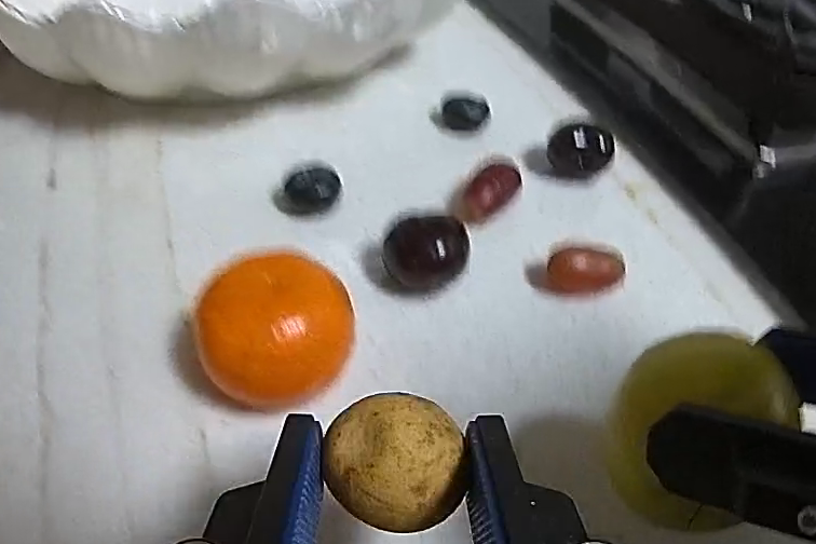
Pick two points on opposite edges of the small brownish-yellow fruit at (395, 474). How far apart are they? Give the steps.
Physical size ≈ 2.5 cm
Endpoints: (395, 393), (395, 531)
Size in the image = 531 - 393 = 138 px
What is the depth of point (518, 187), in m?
0.256
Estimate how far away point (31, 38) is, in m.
0.236
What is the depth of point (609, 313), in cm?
22.2
